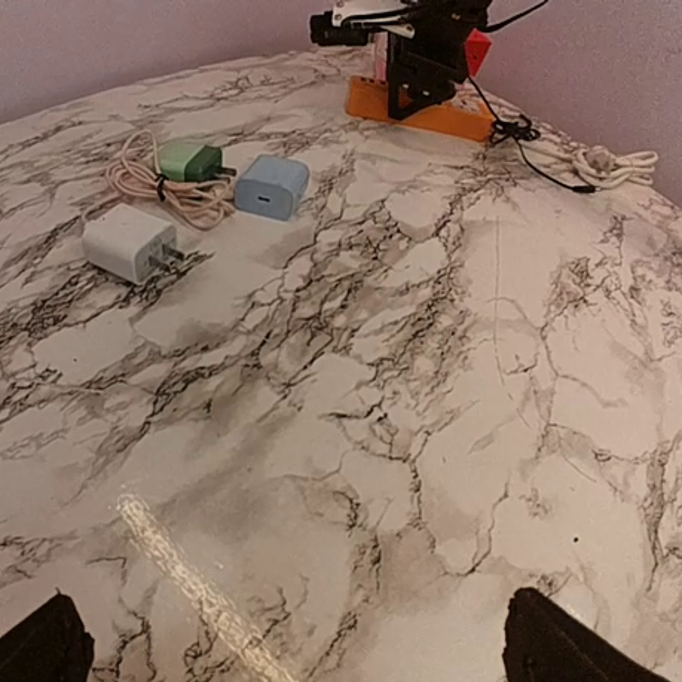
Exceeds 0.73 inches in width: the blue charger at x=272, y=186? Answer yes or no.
yes
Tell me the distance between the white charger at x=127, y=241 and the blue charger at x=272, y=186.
~4.3 inches
